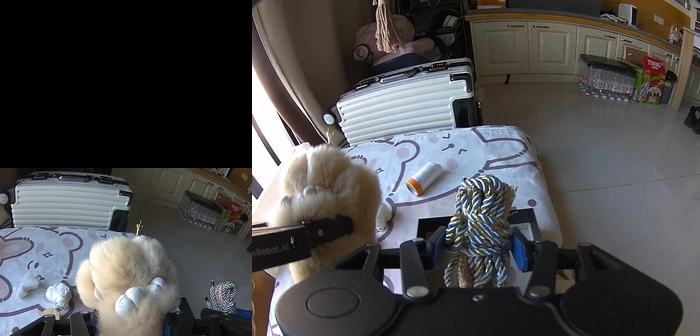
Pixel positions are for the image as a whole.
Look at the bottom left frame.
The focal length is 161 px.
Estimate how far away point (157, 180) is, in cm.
131.1
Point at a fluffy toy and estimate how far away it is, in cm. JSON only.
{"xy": [128, 280], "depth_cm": 10.9}
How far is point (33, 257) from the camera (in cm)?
45.3
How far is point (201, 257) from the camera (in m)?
1.05
